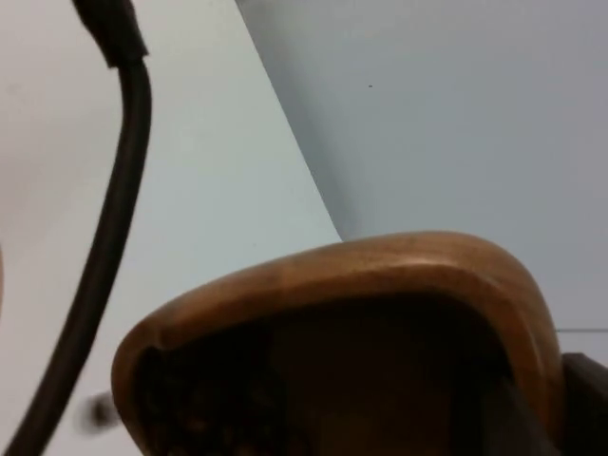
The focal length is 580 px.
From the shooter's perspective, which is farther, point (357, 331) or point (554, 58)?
point (554, 58)

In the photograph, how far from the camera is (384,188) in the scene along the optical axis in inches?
22.40

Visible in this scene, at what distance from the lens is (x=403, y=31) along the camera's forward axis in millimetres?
469

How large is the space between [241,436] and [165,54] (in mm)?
363

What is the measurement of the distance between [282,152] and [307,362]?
0.416 m

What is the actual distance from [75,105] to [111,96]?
1.17 inches

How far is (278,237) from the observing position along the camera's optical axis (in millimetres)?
523

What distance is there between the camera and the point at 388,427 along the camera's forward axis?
0.138 meters

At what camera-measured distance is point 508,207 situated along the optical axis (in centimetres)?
51.2

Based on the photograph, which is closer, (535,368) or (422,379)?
(535,368)

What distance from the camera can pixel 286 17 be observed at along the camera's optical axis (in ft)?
1.689

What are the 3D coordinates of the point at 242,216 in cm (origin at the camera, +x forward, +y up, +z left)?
(48.7, 2.4, 5.1)

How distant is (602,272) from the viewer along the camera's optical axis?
50.4cm

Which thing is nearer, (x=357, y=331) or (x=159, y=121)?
(x=357, y=331)

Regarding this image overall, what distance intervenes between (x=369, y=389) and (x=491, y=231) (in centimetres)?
43.1

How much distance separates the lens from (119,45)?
133 millimetres

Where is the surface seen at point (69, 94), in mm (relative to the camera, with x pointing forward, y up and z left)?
(369, 95, 147)

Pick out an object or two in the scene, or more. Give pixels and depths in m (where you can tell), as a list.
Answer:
- brown wooden cup (379, 286)
- white table (218, 171): 0.469 m
